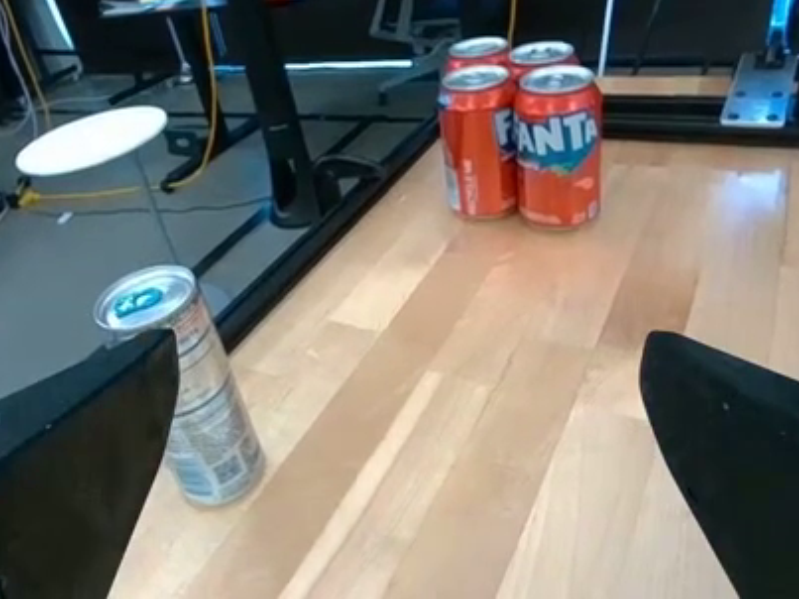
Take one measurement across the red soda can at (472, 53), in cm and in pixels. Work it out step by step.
Real size ≈ 5.3 cm
Opposite edges: (449, 56), (507, 49)
Size in pixels = sqrt((507 - 449)^2 + (56 - 49)^2) = 58 px
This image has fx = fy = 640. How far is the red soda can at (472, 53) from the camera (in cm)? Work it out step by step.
Depth = focal length * real size / size in pixels = 640 * 5.3 / 58 = 58.5 cm
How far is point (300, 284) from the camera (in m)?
0.545
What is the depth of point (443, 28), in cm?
351.0
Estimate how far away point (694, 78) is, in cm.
74.7
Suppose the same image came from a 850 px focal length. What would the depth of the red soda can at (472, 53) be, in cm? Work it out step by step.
Depth = focal length * real size / size in pixels = 850 * 5.3 / 58 = 77.7 cm
